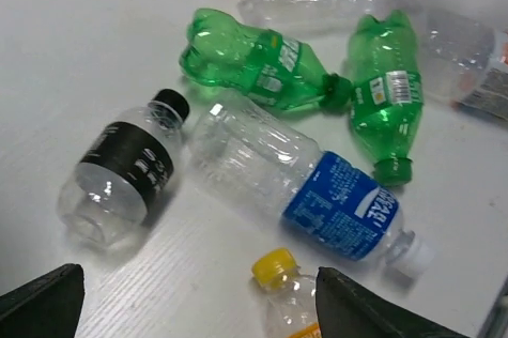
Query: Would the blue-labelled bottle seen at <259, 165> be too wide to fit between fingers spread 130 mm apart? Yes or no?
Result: No.
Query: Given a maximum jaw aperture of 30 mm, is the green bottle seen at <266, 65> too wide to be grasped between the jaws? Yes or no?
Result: Yes.
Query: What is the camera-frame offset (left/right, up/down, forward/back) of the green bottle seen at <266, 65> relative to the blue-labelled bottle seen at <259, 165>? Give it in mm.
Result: right: 5, up: 82 and back: 13
